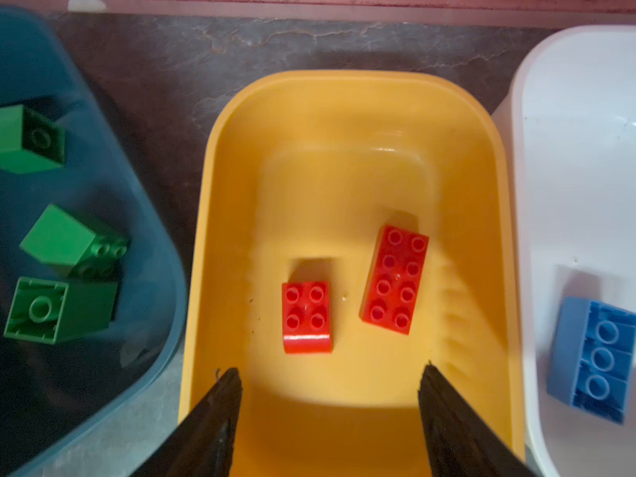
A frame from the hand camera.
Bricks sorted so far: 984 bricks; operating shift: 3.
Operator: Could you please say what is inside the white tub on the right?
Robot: A blue brick is in the white tub.
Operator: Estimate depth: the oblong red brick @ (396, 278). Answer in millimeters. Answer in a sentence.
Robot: It's about 177 millimeters away.
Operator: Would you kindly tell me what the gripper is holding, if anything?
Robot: Nothing
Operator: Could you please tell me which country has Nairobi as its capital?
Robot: Kenya
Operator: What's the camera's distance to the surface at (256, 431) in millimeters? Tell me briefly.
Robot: Maybe 185 millimeters.
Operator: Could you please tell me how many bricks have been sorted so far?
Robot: So far, 984 bricks have been sorted.
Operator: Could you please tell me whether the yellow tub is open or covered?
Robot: Open
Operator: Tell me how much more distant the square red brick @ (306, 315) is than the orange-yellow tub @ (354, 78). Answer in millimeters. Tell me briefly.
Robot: About 27 millimeters further away.
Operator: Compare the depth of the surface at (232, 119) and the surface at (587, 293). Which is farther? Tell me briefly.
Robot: the surface at (587, 293)
